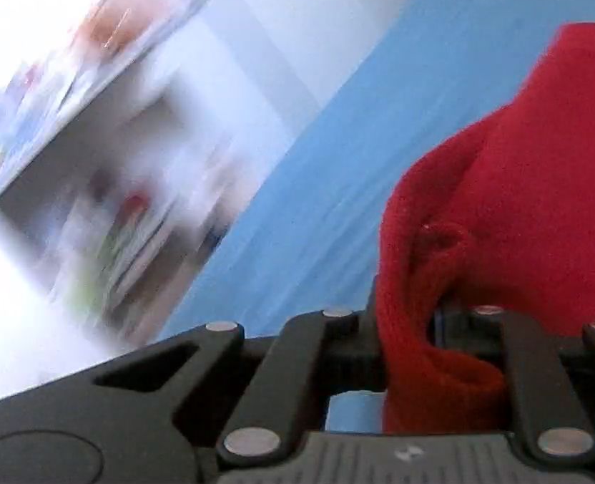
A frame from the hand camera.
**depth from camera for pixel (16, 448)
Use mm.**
The depth is 59 mm.

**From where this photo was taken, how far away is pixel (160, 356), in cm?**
It's about 9.0 cm away.

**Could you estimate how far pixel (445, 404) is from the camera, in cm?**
The camera is 8.7 cm from pixel (445, 404).

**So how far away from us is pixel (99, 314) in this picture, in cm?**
Depth: 115.5 cm.

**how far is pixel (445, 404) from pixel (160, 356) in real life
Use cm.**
I get 4.9 cm.

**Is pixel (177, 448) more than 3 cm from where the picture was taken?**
Yep.

